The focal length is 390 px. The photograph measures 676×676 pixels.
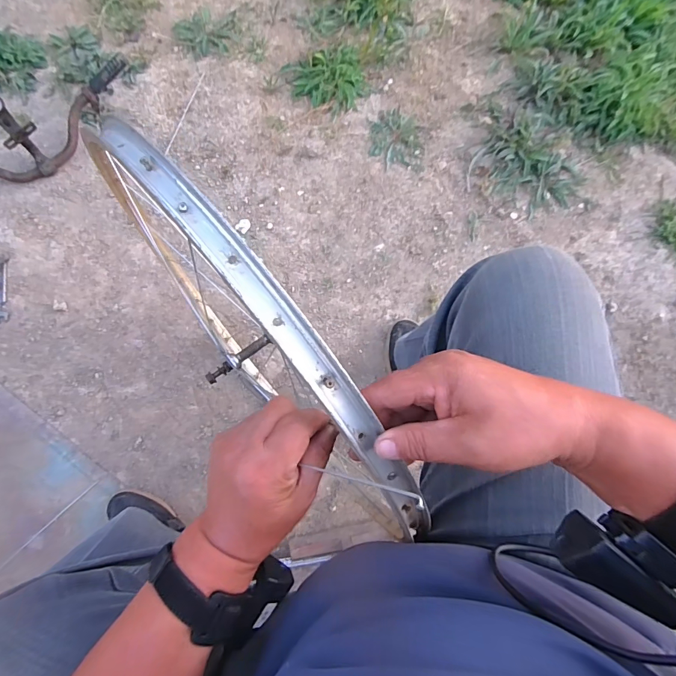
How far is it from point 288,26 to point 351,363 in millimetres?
870

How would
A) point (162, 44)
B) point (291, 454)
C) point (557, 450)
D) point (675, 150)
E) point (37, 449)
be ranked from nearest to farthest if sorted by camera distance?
point (557, 450)
point (291, 454)
point (37, 449)
point (162, 44)
point (675, 150)

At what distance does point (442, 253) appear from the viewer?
928mm

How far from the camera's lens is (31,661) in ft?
0.863

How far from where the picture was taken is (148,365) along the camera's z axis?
76.6cm

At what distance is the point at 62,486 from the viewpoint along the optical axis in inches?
27.22

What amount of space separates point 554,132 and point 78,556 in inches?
50.45

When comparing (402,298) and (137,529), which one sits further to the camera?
(402,298)

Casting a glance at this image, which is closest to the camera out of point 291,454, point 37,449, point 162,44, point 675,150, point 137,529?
point 291,454

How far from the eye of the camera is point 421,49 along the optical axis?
3.457 feet

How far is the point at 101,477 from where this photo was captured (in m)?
0.713

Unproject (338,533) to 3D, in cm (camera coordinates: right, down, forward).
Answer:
(-0.3, 37.4, 73.6)

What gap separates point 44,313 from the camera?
2.462ft

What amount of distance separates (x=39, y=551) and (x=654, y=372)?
128.3cm

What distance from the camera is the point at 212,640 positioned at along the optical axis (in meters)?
0.254

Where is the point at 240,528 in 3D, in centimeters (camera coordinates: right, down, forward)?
(-6.9, 13.4, 26.4)

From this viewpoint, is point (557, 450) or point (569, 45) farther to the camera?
point (569, 45)

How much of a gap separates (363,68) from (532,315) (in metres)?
0.888

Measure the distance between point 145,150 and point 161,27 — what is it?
95.6cm

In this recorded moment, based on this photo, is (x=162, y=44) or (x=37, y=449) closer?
(x=37, y=449)

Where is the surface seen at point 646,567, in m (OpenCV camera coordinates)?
(0.167, 0.127, 0.231)

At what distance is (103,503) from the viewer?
679 millimetres

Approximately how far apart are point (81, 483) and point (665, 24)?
1711 millimetres
